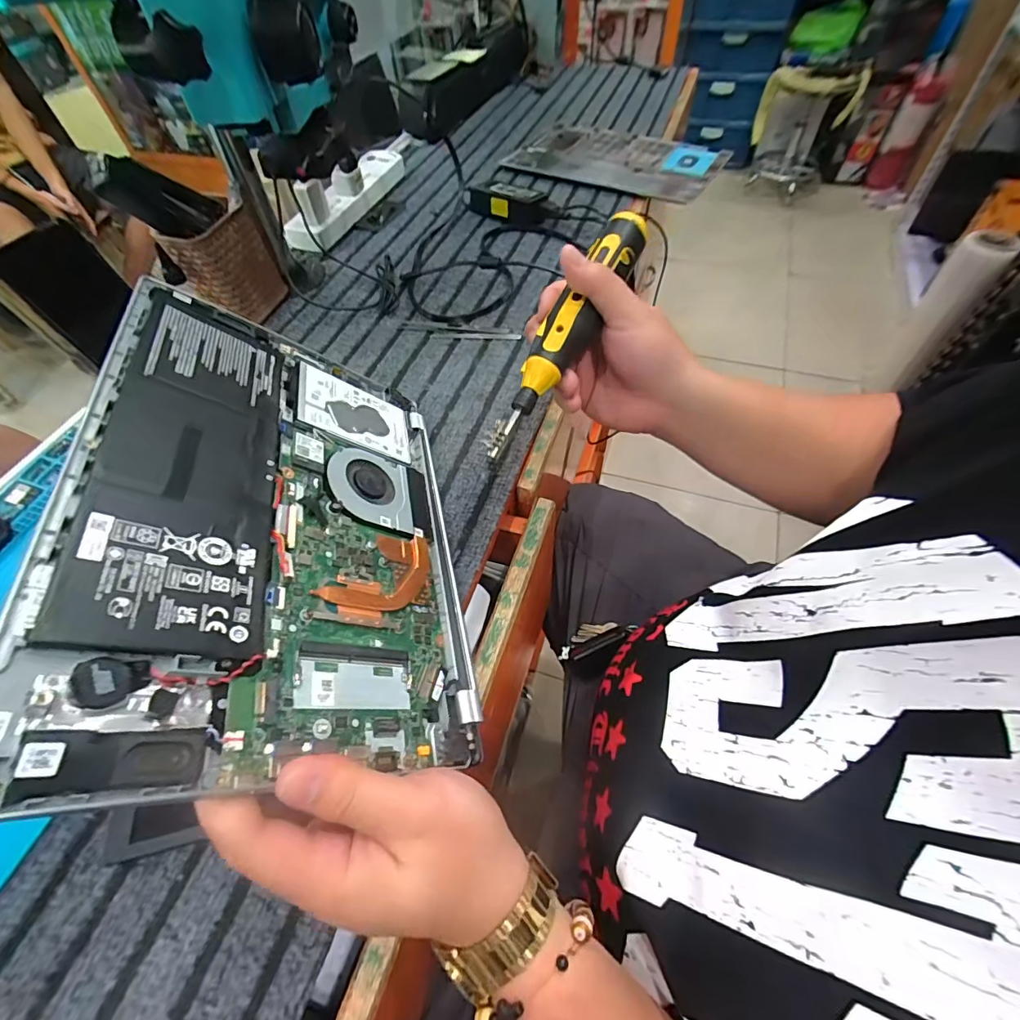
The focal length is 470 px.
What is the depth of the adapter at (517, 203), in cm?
65.2
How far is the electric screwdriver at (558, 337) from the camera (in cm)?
32.7
